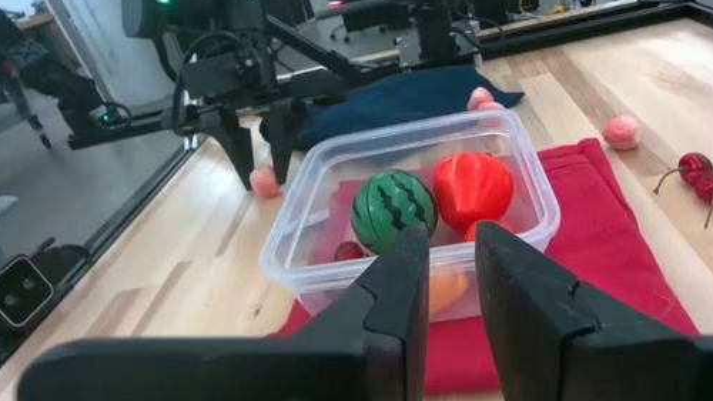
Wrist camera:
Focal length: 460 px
If some code reports x(the green striped toy melon) > x(the red fruit located at (696, 164)) for this photo, which way across the image, right or left, does its x-axis run?
Options: left | right
left
A horizontal scan of the image sees the red fruit located at (696, 164) before the green striped toy melon. At which edge, right or left, does the scan finish?
Options: left | right
left
